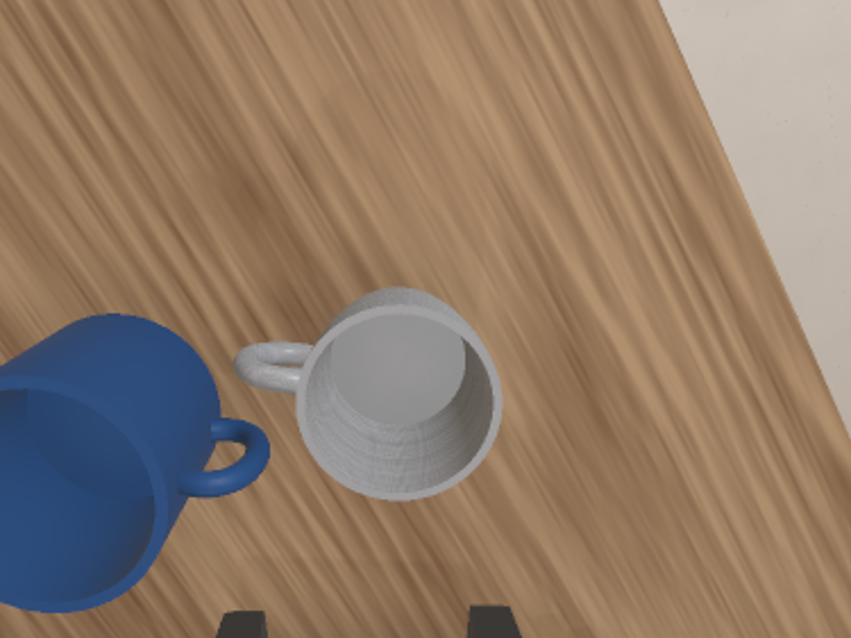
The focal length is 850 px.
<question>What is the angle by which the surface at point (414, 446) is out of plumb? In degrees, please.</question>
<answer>6</answer>
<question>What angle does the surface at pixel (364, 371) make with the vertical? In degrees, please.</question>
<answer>90</answer>
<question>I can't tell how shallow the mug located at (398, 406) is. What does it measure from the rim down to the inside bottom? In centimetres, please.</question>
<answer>6.1</answer>
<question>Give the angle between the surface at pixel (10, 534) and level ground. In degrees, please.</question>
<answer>90</answer>
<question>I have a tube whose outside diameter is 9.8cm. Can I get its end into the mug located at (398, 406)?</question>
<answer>no</answer>
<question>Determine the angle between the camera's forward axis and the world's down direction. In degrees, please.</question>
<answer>13</answer>
